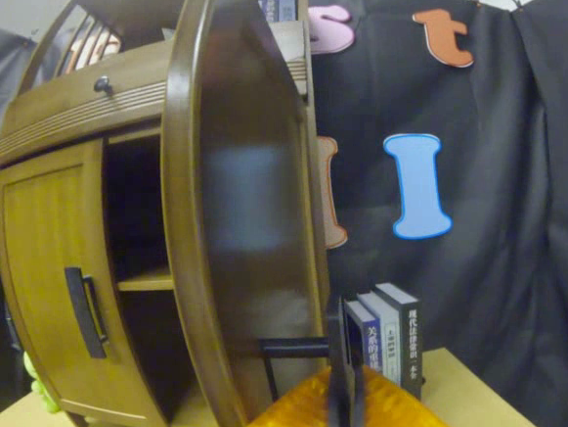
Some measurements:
Q1. Camera-to-surface at (327,33) range?
[a] 79.5 centimeters [b] 154.0 centimeters
A1. a

Q2. What distance is there between the surface at (241,391) and the surface at (564,299)?
[a] 21.1 centimeters [b] 46.0 centimeters [c] 100.1 centimeters
A2. c

Q3. How far from the surface at (110,376) is the surface at (179,258)?
[a] 43.4 centimeters [b] 23.3 centimeters
A3. a

Q4. Please report the distance between the lens and the surface at (179,258).
[a] 29.8 centimeters [b] 8.6 centimeters [c] 55.4 centimeters [d] 16.0 centimeters
A4. b

Q5. Report the point-to-point distance between the surface at (219,307) and the surface at (327,33).
[a] 96.5 centimeters [b] 386.1 centimeters [c] 243.2 centimeters [d] 153.2 centimeters
A5. a

Q6. Depth reading at the surface at (564,299)?
[a] 60.8 centimeters [b] 87.2 centimeters
A6. a

Q7. Who's closer to the camera, the surface at (550,212) or the surface at (241,391)?
[a] the surface at (550,212) [b] the surface at (241,391)
A7. b

Q8. Measured from the camera, is the surface at (219,307) farther than the surface at (110,376)?
[a] No [b] Yes
A8. a

